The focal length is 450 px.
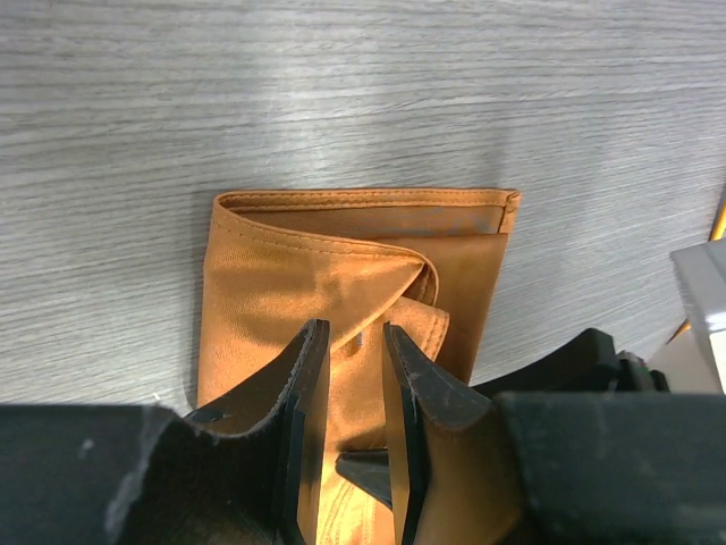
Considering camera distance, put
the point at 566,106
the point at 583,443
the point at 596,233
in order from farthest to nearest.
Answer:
the point at 596,233
the point at 566,106
the point at 583,443

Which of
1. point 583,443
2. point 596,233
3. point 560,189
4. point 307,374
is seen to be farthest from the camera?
point 596,233

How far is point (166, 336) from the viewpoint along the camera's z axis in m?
0.166

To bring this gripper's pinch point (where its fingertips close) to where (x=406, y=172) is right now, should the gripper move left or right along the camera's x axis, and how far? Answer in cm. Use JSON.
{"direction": "right", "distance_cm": 2.1}

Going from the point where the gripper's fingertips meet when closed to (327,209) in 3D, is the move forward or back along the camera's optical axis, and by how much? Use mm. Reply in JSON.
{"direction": "forward", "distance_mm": 23}

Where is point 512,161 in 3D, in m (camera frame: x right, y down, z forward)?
(0.069, -0.053, 0.208)

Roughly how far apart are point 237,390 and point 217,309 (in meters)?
0.076

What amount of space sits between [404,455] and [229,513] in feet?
0.123

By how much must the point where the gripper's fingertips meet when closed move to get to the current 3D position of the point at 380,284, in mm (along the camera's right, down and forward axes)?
(10, -15, 19)

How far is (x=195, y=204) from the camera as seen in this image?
0.148 m

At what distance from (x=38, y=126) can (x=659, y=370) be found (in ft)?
0.723

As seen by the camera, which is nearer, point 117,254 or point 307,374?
point 307,374

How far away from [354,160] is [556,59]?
0.341 ft

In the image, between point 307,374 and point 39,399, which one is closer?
point 307,374

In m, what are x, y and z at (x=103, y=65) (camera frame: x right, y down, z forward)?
(-0.071, -0.057, 0.119)

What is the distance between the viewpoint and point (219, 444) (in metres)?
0.043

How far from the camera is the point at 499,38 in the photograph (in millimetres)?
174

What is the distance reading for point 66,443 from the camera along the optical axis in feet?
0.104

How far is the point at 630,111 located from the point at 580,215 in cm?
5.8

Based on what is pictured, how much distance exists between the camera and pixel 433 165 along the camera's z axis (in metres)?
0.188

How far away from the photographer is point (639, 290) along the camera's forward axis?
0.333 m

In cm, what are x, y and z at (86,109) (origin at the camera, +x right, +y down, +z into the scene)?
(-7.7, -4.6, 12.2)

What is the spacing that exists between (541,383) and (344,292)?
9.1 centimetres

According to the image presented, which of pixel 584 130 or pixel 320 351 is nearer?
pixel 320 351

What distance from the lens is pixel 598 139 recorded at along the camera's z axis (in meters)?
0.230

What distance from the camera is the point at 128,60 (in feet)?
0.399

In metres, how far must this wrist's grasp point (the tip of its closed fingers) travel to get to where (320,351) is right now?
0.035
